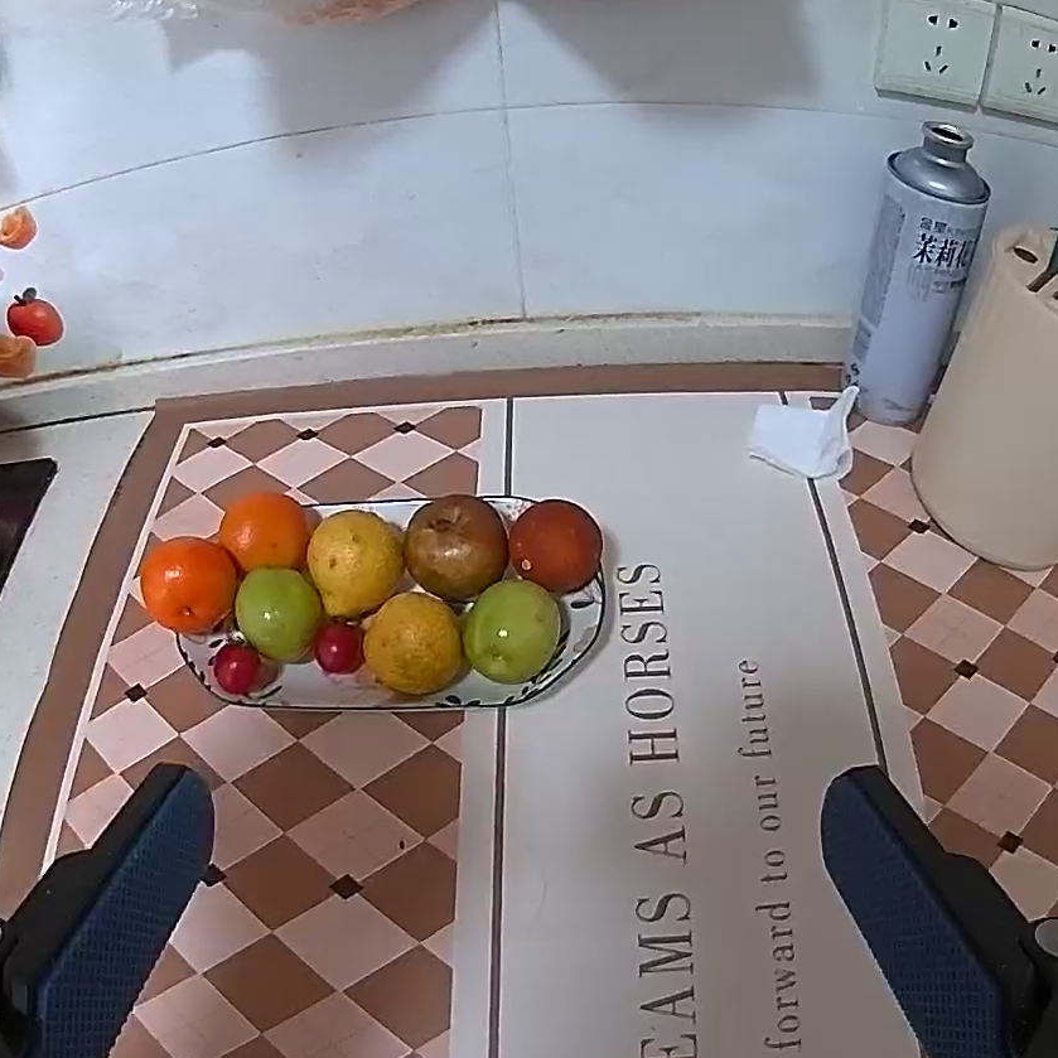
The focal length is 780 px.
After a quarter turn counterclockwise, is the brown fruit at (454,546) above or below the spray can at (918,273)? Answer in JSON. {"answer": "below"}
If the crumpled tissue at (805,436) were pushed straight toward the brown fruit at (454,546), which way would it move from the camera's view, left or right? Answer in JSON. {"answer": "left"}
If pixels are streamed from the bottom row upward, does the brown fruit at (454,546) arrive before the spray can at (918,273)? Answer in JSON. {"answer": "yes"}
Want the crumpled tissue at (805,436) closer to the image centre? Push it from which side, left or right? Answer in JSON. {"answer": "right"}
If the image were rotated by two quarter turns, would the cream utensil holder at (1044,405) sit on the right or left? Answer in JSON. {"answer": "left"}
